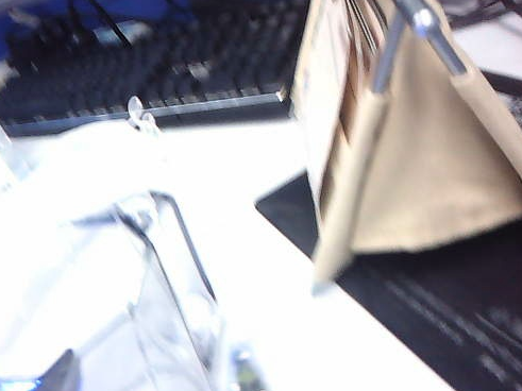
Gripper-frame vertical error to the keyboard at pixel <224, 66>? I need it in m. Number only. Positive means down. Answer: 0.07
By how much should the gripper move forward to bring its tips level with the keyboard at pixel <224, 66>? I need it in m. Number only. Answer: 0.36
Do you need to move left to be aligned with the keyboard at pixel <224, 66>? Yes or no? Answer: No
